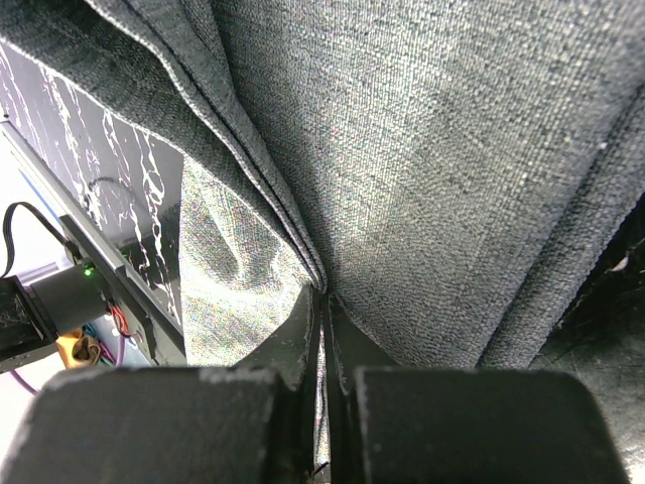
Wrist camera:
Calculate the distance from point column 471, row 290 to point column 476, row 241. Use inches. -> 0.5 in.
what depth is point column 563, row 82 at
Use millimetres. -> 69 mm.
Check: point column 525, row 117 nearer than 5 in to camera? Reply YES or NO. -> YES.
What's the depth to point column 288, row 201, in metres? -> 0.126 m.
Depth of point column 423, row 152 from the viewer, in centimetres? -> 9.4 cm.
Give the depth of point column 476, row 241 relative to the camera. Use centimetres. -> 9.3 cm.
